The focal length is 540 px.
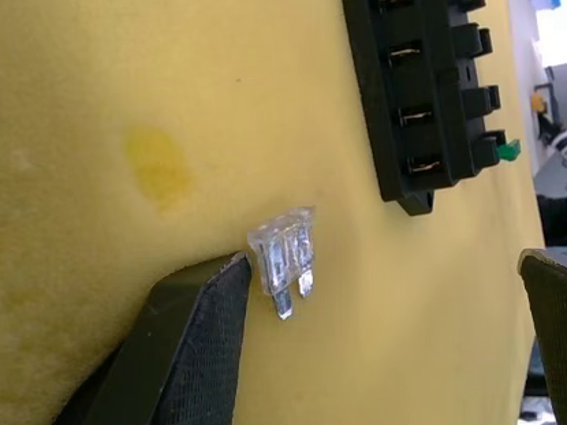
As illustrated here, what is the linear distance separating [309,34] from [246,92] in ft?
0.114

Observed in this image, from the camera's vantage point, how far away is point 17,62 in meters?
0.069

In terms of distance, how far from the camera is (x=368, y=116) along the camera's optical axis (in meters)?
0.153

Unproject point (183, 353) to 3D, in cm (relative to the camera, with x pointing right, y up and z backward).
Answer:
(-1.1, -1.6, -6.2)

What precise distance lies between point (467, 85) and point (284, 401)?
0.344 ft

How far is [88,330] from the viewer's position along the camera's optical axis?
73 mm

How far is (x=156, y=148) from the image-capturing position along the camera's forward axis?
0.285 feet

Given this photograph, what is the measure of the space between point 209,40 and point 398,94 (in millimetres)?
70

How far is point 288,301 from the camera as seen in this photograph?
105 millimetres

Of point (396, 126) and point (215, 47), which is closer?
point (215, 47)

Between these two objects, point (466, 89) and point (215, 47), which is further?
point (466, 89)

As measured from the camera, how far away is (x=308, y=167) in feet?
0.413

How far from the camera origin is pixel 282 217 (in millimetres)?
110

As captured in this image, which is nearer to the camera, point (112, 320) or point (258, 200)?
point (112, 320)

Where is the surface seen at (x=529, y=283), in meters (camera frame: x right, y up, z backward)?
(0.044, -0.013, -0.092)

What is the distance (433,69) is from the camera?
0.486 ft

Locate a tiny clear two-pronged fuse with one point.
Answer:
(284, 254)
